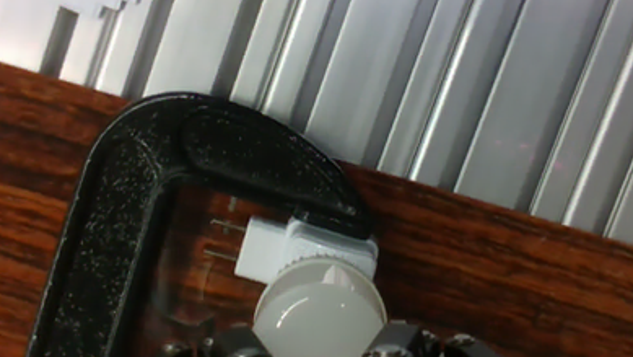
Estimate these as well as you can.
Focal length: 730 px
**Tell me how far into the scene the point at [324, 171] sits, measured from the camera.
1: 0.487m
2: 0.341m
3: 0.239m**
2

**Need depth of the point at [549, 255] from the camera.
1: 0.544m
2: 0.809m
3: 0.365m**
3

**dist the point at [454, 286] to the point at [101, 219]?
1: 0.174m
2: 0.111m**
1

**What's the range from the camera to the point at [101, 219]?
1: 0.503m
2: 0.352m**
2

